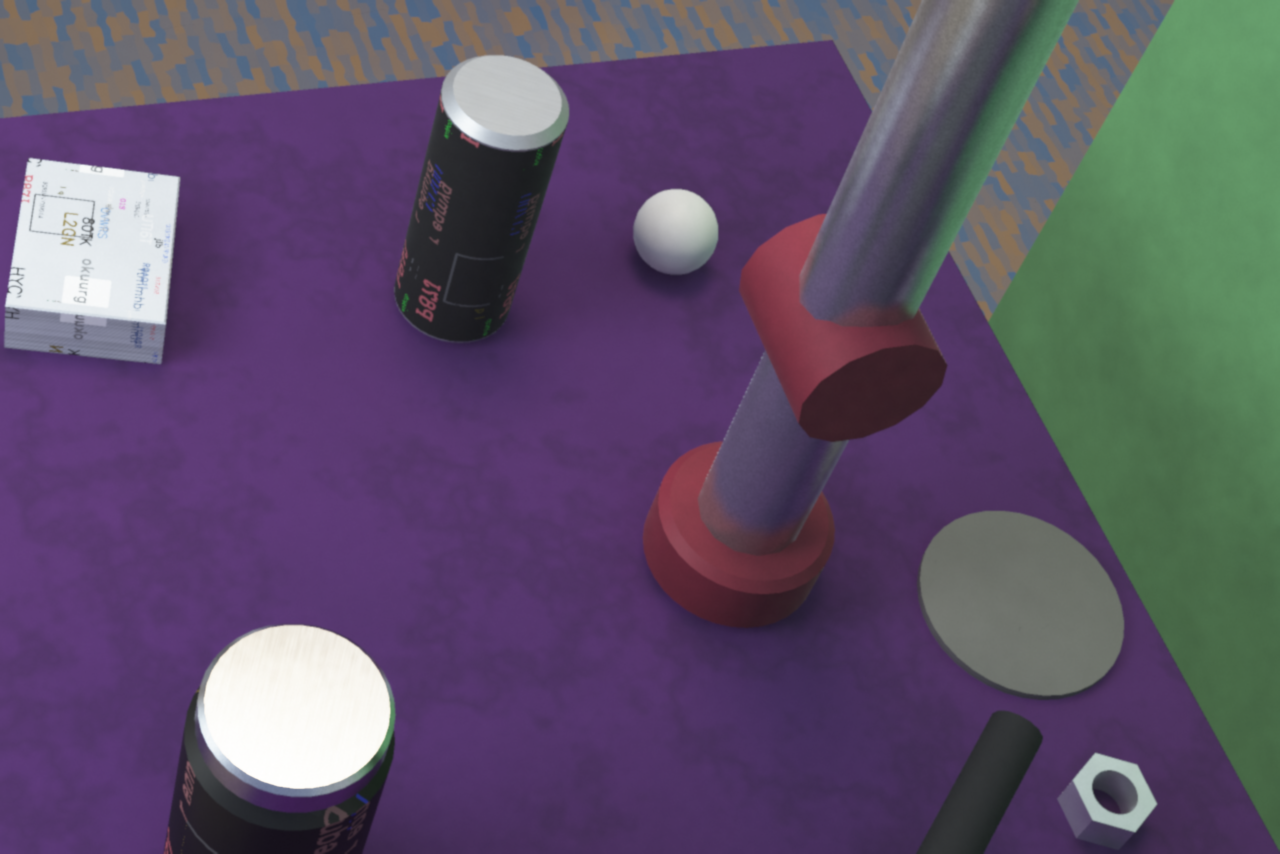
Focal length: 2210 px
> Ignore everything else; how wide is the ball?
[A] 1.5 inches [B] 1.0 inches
A
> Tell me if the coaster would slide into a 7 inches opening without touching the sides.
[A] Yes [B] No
A
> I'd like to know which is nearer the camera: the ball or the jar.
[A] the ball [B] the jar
B
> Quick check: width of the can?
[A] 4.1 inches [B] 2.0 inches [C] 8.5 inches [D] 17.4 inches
B
